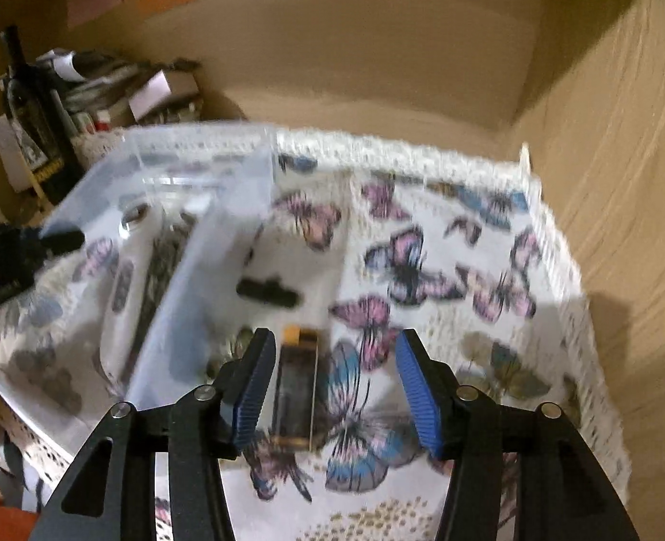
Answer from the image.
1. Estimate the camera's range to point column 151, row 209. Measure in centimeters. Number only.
20.5
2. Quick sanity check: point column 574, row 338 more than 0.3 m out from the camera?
No.
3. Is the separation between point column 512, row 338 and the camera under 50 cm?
Yes.
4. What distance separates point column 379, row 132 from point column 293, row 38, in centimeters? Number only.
17.1
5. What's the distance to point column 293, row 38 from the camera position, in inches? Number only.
10.7
